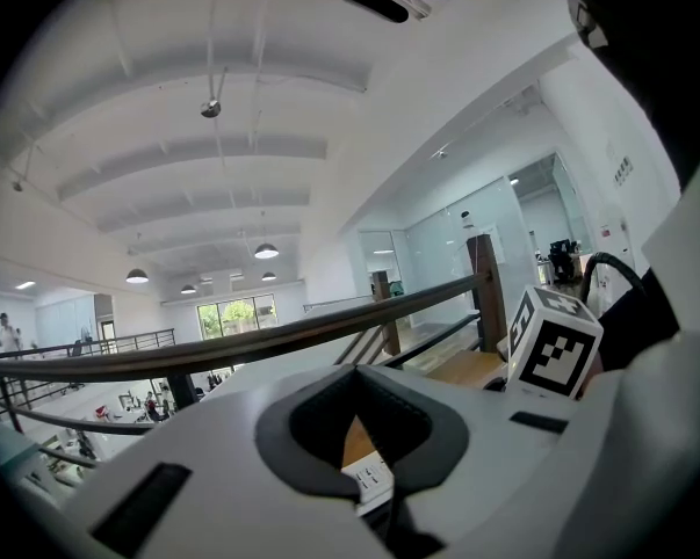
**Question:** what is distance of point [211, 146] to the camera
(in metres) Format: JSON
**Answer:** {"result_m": 1.9}

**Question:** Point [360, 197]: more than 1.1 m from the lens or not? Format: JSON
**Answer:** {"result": true}

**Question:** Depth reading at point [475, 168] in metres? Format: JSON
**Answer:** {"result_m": 2.3}

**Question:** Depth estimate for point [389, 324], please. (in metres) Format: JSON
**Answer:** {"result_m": 2.2}

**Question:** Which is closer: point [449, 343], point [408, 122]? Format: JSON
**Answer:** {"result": "point [408, 122]"}

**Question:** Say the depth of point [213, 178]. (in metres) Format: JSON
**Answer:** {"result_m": 2.5}

